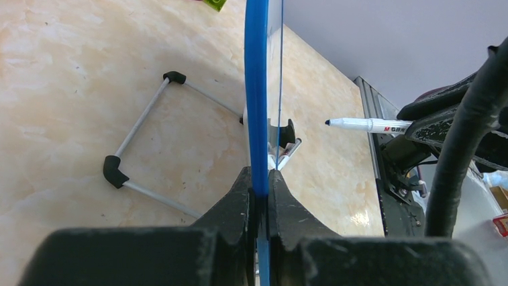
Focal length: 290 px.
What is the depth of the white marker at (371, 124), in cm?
20.2
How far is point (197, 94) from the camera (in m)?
0.34
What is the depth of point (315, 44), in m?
0.76
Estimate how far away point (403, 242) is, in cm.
3.9
